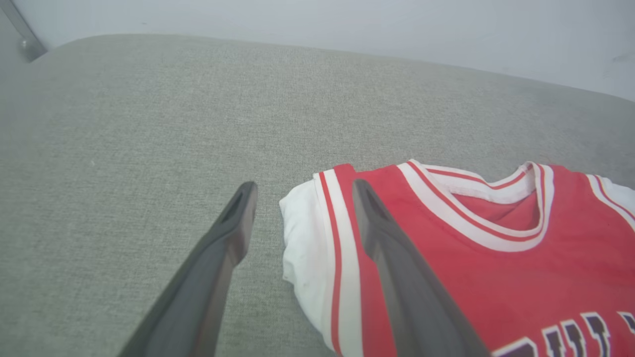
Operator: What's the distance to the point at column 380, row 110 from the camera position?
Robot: 26.5 cm
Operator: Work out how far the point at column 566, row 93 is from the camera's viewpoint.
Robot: 37.5 cm
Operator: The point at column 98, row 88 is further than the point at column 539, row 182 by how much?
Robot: 4.1 cm
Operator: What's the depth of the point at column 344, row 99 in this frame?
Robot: 27.2 cm
